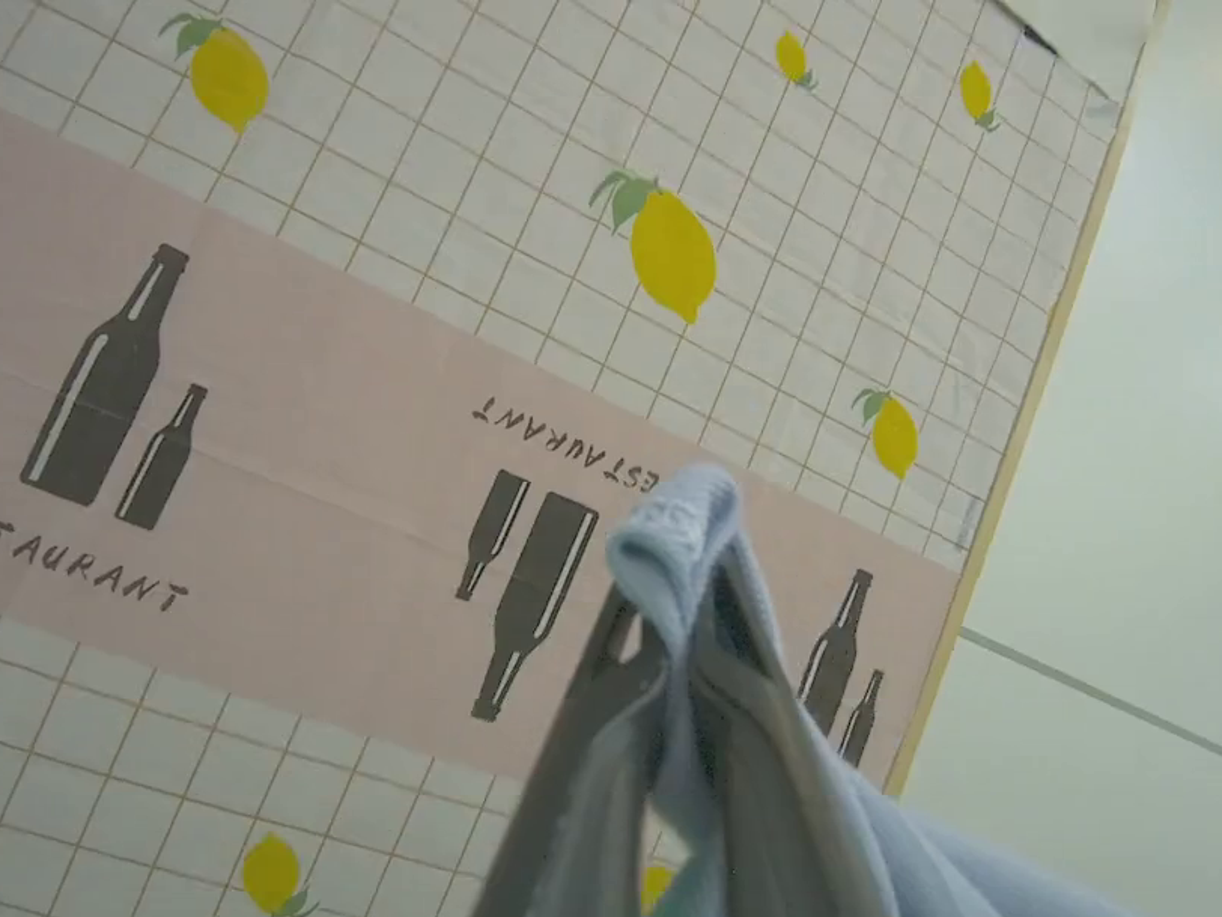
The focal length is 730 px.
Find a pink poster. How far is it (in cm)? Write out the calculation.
Location: (54, 401)
Edges: (19, 618), (209, 210)
Size in the image = sqrt((209 - 19)**2 + (618 - 210)**2) = 450 px
Real size ~ 31.1 cm
Distance = focal length * real size / size in the image = 730 * 31.1 / 450 = 50.5 cm
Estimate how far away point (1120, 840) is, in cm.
93.3
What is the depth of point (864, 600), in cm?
67.3
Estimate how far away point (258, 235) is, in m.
0.526
